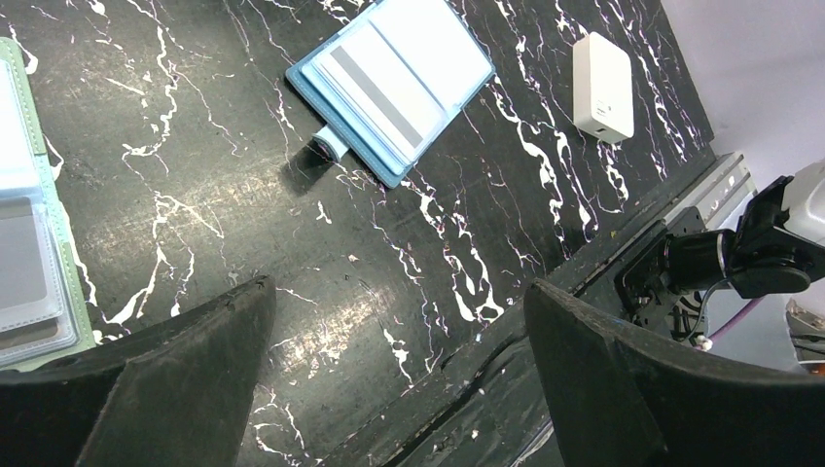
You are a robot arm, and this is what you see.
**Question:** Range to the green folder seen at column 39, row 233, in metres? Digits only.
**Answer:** 0.186

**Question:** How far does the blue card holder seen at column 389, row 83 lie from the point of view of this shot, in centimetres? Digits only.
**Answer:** 30.0

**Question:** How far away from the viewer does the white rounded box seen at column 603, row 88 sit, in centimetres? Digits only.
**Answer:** 43.0

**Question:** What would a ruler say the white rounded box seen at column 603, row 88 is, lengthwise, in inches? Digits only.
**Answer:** 4.4

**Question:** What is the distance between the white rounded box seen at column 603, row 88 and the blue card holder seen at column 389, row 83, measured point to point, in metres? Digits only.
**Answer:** 0.255

